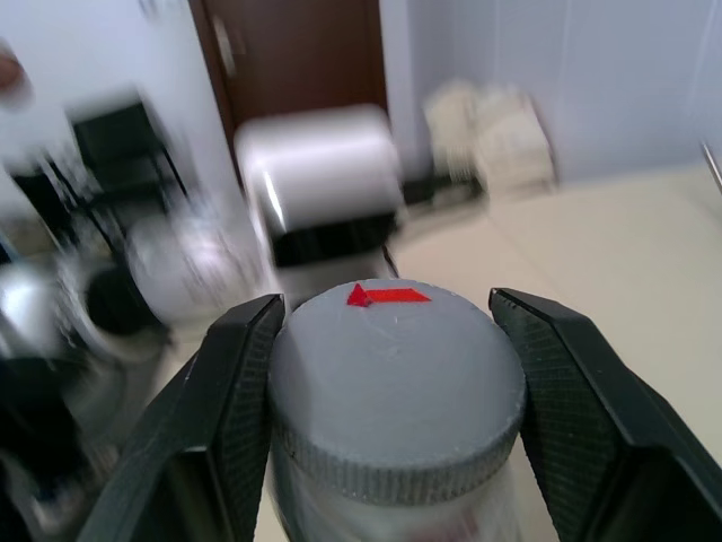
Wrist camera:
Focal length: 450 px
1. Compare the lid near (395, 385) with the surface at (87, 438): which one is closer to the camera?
The lid near (395, 385).
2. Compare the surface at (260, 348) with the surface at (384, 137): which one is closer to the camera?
The surface at (260, 348).
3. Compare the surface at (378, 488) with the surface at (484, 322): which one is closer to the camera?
The surface at (378, 488).
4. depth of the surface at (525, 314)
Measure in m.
0.087 m.
